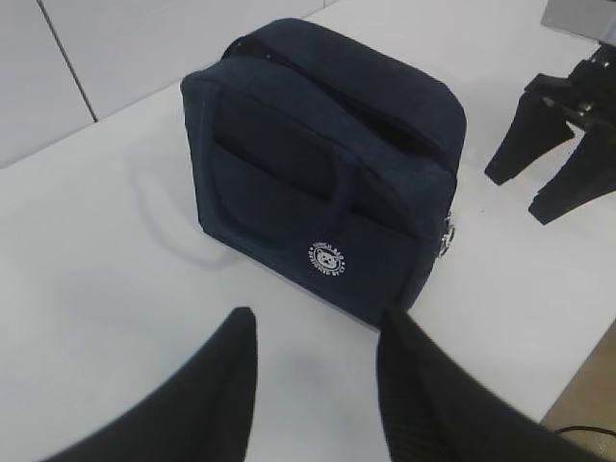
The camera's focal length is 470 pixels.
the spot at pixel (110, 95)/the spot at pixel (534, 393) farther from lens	spot at pixel (110, 95)
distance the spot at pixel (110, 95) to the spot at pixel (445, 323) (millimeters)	471
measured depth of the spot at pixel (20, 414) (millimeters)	379
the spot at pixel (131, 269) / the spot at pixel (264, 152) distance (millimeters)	209
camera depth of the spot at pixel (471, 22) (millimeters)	733
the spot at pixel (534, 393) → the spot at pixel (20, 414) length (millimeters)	414
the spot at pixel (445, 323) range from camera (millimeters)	428
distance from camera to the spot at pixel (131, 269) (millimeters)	465
